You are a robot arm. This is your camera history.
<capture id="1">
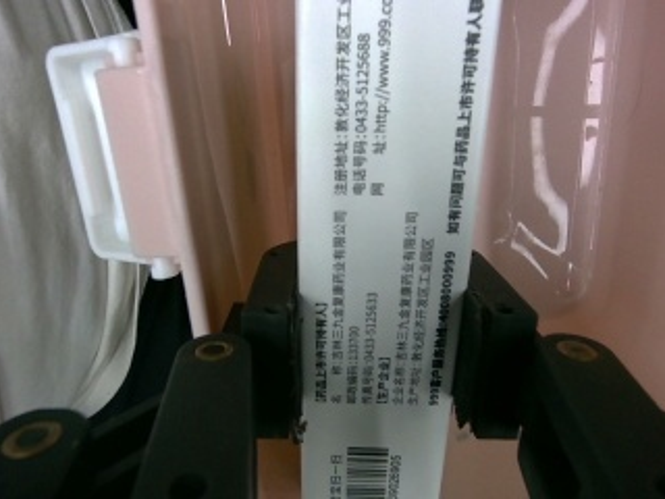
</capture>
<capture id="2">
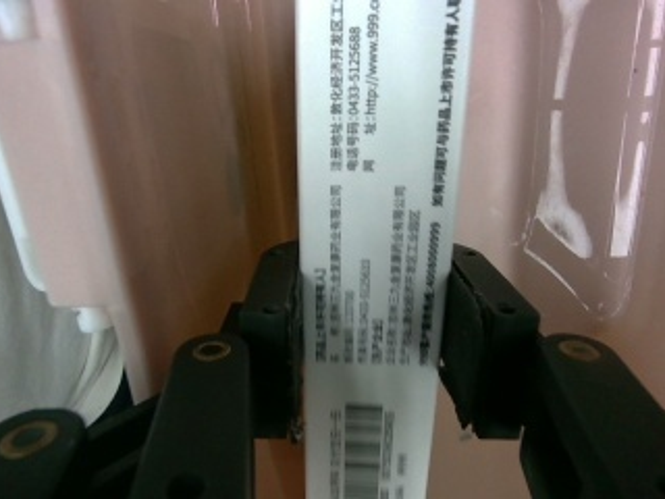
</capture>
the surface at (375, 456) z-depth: 9.5 cm
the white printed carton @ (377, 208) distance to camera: 7.8 cm
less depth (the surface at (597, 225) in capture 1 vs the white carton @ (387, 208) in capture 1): the white carton @ (387, 208) in capture 1
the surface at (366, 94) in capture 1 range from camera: 6.9 cm
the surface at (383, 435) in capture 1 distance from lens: 9.2 cm
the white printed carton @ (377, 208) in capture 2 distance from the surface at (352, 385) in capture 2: 3.7 cm
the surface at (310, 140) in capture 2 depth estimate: 7.6 cm
